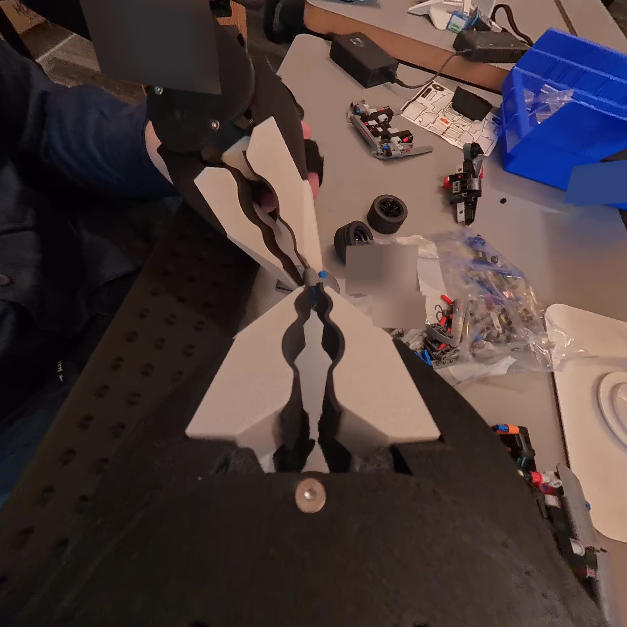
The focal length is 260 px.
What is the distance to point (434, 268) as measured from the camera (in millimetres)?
291

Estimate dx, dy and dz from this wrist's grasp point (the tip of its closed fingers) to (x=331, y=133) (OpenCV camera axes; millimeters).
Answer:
(26, -248, 231)

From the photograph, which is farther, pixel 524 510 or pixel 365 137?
pixel 365 137

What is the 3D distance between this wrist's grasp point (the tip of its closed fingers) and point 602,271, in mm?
439

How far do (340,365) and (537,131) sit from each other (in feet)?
1.544

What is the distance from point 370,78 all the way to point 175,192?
14.57 inches

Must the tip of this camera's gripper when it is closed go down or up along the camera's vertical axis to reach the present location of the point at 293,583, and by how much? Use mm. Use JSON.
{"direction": "down", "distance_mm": 55}

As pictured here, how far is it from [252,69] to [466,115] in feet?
1.546

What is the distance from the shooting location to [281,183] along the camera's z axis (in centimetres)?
16.0

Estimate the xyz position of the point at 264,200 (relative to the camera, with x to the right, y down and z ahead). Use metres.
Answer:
(-0.037, -0.085, 0.197)

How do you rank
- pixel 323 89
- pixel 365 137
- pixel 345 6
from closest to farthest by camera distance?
pixel 365 137 < pixel 323 89 < pixel 345 6

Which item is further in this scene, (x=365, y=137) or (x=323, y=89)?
(x=323, y=89)

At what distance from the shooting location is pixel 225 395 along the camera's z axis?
0.073 metres

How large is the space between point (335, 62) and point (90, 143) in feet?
1.372

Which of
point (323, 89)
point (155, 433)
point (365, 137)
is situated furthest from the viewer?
point (323, 89)

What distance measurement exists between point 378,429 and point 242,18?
750 millimetres

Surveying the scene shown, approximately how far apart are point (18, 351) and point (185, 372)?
0.152 m

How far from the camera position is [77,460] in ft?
0.567

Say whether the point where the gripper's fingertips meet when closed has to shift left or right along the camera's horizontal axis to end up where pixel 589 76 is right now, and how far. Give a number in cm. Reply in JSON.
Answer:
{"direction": "right", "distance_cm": 44.9}

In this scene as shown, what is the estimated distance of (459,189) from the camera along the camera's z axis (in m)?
0.343

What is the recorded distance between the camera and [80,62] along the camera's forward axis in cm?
143.5

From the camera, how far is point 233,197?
6.53 inches

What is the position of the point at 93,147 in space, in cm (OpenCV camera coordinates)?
(-23.6, -17.9, 28.3)

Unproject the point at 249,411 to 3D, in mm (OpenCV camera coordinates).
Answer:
(-17, 26, 69)

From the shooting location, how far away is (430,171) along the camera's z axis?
383mm

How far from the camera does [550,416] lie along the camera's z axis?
259 mm
